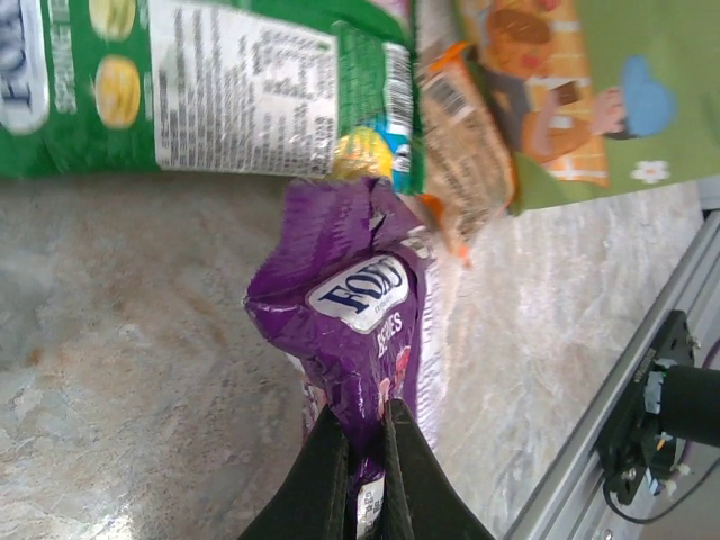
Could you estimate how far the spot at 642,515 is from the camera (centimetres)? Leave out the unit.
39.0

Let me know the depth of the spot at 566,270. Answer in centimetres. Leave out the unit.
31.3

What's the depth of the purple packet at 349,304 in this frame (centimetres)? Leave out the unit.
8.2

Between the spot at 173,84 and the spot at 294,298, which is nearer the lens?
spot at 294,298

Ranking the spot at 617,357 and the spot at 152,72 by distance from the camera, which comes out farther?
spot at 617,357

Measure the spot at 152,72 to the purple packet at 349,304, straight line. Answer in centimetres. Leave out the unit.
9.2

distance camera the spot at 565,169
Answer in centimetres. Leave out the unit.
22.7

